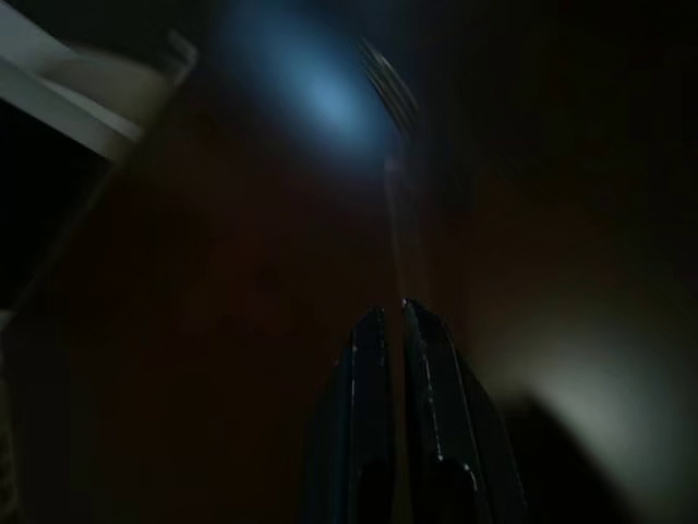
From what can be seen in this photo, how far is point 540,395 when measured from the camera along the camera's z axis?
13.5 cm

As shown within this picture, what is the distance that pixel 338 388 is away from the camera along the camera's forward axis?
0.269ft

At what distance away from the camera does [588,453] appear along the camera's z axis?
0.12 meters

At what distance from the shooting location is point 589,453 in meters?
0.12

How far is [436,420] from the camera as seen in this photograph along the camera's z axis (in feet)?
0.24

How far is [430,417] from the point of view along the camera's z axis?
7.3 cm

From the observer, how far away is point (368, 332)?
9.5 centimetres

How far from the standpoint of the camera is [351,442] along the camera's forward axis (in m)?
0.07

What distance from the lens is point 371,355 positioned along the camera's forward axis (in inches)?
3.45

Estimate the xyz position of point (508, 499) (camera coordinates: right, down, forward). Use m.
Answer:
(0.022, 0.034, 0.064)

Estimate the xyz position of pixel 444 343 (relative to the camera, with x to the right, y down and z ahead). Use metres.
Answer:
(0.017, 0.016, 0.088)
